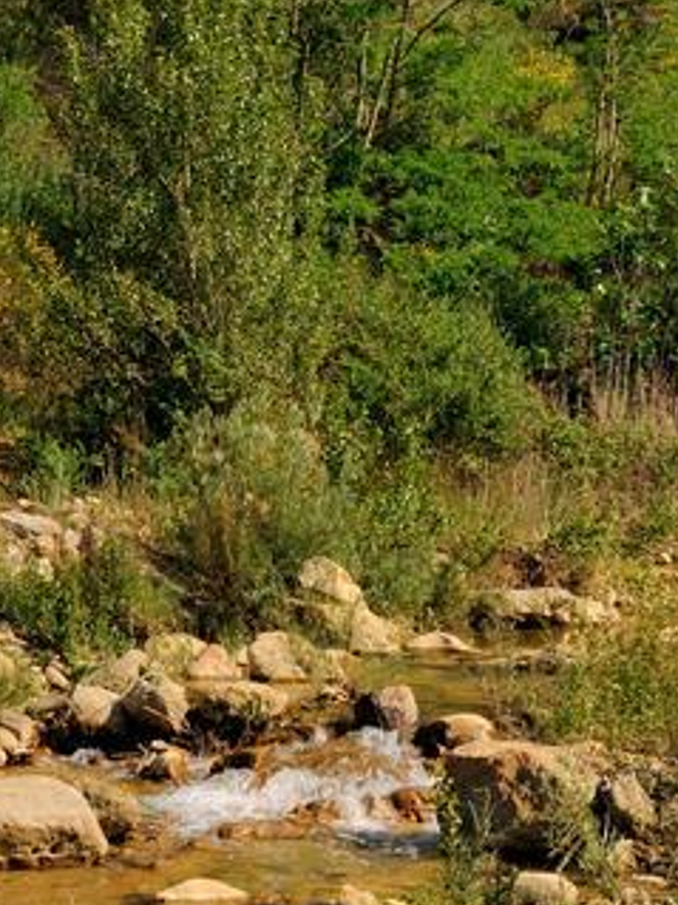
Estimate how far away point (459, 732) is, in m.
8.406
